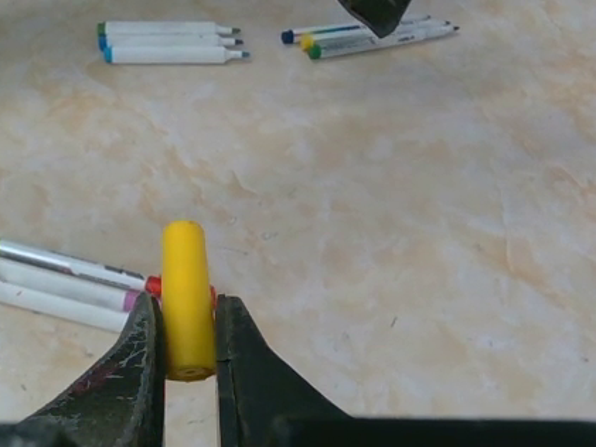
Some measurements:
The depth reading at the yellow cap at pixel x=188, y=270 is 137 mm.
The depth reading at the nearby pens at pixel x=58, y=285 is 333 mm.
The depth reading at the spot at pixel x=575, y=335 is 381 mm.
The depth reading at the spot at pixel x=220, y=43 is 471 mm.
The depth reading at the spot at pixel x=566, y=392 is 359 mm.
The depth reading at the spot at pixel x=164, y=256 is 143 mm.
